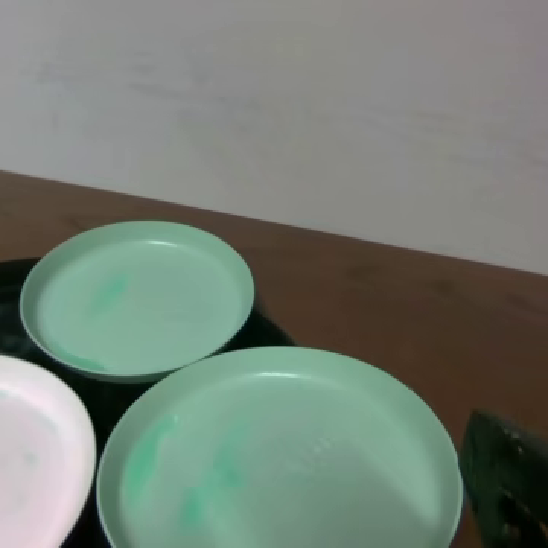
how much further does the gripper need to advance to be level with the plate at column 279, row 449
0.154 m.
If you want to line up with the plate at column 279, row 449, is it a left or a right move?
Pretty sure it's right.
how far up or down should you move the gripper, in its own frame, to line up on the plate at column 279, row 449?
Move 0.149 m down.
